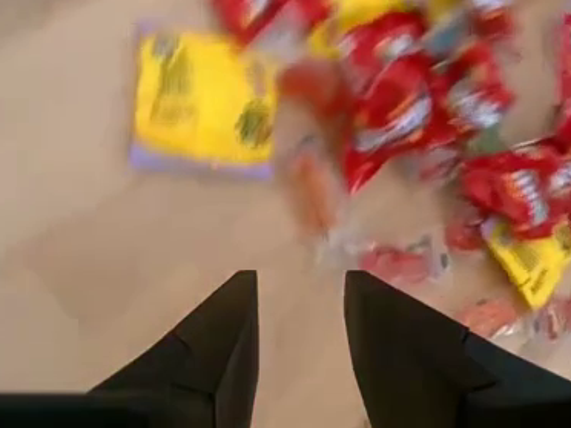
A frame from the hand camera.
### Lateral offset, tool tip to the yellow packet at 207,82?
left 3.5 centimetres

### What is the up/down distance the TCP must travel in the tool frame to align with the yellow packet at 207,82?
up 2.8 centimetres

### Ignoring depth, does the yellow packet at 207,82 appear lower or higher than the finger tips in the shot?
higher

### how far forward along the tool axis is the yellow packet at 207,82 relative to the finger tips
around 17.4 centimetres

